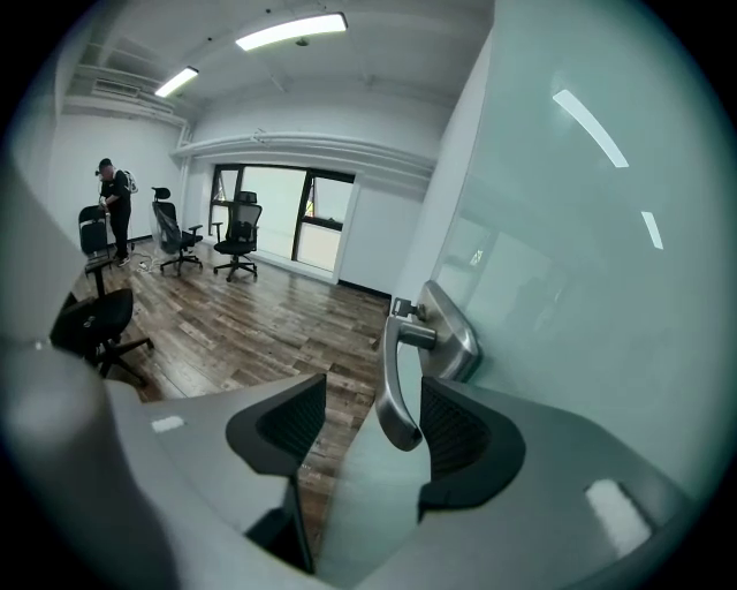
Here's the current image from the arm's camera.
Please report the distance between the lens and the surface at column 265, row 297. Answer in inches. 71 in or so.
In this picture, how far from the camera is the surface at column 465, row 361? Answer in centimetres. The surface at column 465, row 361 sits about 11 cm away.
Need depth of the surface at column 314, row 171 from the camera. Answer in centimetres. Approximately 229 cm.
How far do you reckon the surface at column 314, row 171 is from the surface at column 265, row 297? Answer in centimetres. It's about 199 cm.
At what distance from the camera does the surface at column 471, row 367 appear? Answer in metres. About 0.10 m from the camera.
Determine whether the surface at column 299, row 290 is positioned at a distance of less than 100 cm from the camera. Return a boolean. false
